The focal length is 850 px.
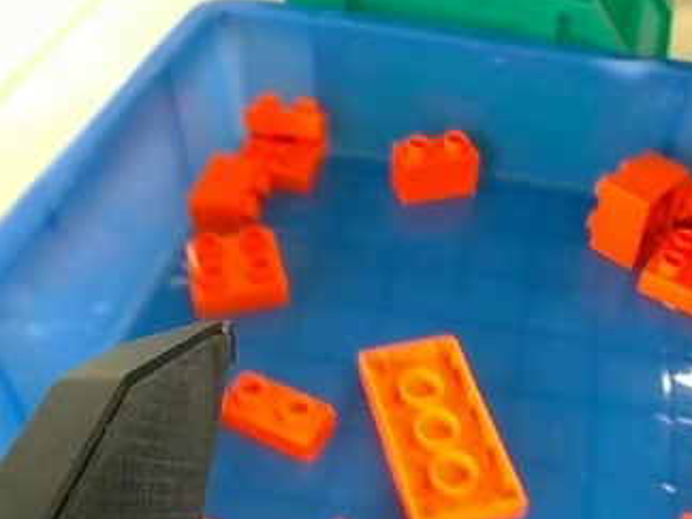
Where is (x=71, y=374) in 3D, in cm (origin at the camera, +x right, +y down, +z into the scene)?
(-2.5, 1.1, 7.9)

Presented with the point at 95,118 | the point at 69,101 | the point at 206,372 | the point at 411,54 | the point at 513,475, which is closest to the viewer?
the point at 206,372

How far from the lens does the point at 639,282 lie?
28.5 centimetres

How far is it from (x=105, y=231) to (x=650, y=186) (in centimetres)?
18.2

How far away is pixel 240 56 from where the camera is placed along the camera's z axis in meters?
0.332

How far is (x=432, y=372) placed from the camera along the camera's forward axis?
24.8 cm

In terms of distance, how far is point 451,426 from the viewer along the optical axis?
235 millimetres

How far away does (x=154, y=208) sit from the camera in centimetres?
29.4

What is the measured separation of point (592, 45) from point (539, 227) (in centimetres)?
7.0

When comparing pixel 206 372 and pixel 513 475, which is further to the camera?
pixel 513 475

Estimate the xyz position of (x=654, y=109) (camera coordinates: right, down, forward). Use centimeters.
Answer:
(11.3, -5.5, 30.1)

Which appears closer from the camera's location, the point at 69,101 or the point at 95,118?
the point at 95,118

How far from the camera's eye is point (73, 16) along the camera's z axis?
18.78 inches

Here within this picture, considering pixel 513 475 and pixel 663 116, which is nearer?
pixel 513 475

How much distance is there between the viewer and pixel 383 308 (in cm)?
28.6

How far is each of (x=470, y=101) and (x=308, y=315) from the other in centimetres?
10.6

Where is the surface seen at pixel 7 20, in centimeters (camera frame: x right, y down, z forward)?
(-17.9, -12.7, 47.3)

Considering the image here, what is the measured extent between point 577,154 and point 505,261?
0.183ft

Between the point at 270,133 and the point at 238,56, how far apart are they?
3.1 cm

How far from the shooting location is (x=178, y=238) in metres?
0.310

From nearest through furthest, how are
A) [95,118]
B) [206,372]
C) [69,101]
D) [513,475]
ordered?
[206,372] < [513,475] < [95,118] < [69,101]

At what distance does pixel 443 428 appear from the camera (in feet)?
0.779

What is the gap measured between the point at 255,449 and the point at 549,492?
8.4 cm
